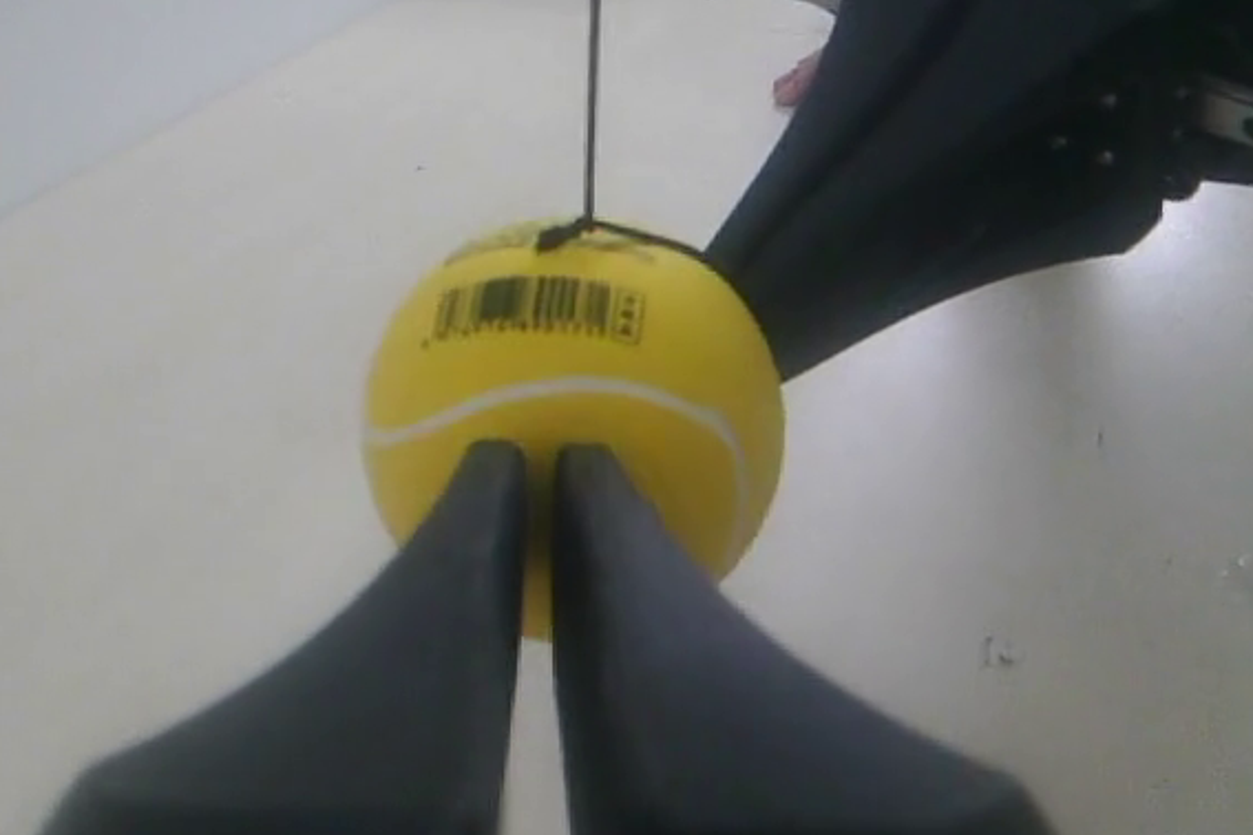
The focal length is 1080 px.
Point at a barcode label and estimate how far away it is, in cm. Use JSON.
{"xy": [502, 305], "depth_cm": 12.9}
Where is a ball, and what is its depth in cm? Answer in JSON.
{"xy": [606, 339], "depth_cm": 12.6}
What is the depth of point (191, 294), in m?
0.47
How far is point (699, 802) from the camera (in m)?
0.05
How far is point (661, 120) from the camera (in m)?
0.62
